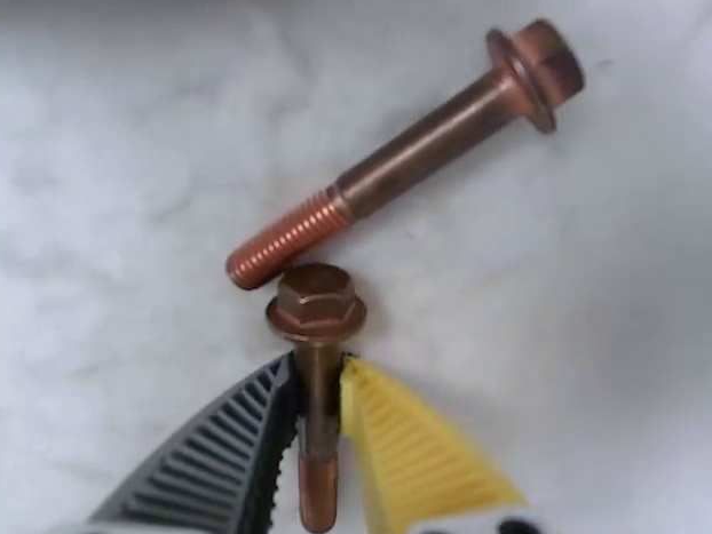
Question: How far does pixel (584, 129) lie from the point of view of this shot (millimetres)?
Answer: 109 millimetres

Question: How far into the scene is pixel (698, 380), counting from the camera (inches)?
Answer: 5.1 inches

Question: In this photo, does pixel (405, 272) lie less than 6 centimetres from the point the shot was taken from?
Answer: No

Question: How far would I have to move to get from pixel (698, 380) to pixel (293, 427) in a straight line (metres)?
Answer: 0.102 metres

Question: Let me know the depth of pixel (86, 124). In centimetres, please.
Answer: 11.1 centimetres

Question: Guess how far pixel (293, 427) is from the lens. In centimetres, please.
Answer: 11.9 centimetres

